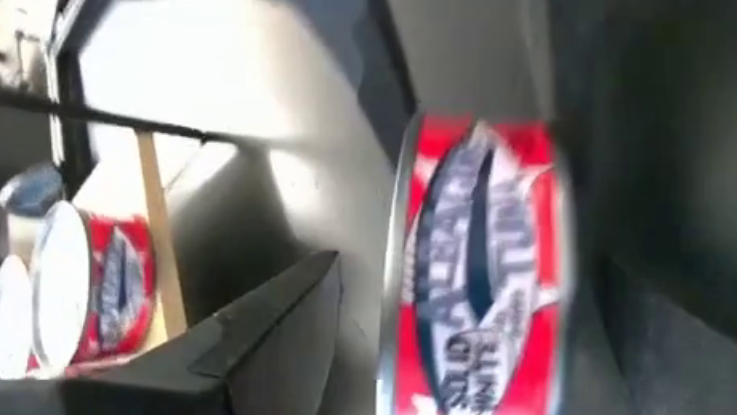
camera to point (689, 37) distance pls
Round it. Point (689, 37) is at a depth of 6 inches.
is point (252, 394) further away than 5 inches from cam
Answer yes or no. no
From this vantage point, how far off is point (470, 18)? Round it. The camera sees point (470, 18) at a depth of 8 inches.
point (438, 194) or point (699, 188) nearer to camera Between point (438, 194) and point (699, 188), the one more in the foreground is point (438, 194).
